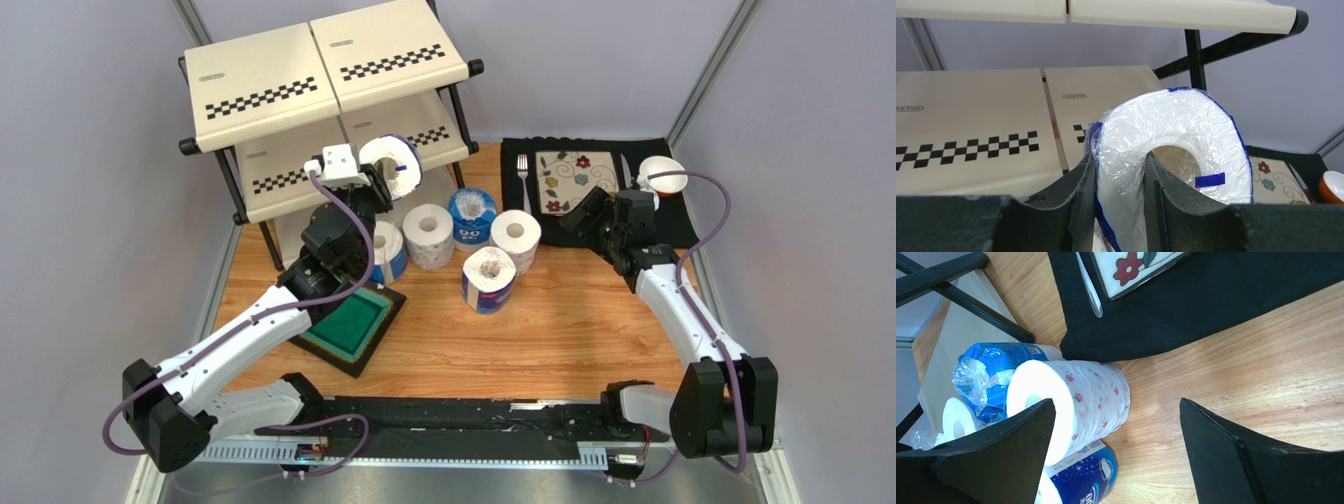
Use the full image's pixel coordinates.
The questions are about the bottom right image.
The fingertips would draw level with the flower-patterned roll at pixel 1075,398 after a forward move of 3.9 centimeters.
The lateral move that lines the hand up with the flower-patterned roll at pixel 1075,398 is 3.9 centimeters left.
